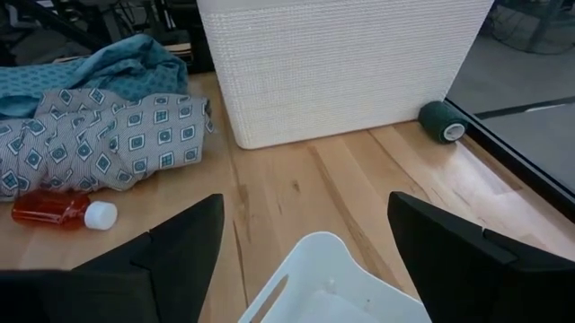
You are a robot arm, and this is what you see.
wrist-cam vertical offset from the gripper axis to the white cap at <101, 215> (m):
0.11 down
fingers to the white cap at <101, 215> forward along the gripper's pointing direction (m):
0.18
the red bottle at <45, 207> left/right from fingers (m):
0.28 to the left
the small green roll at <442, 120> offset left or right of the fingertips (m):
0.21 to the right
the white cap at <101, 215> left-right relation to gripper:
left
the red bottle at <45, 207> observed depth (m):
0.33
the small green roll at <442, 120> depth estimate (m):
0.41
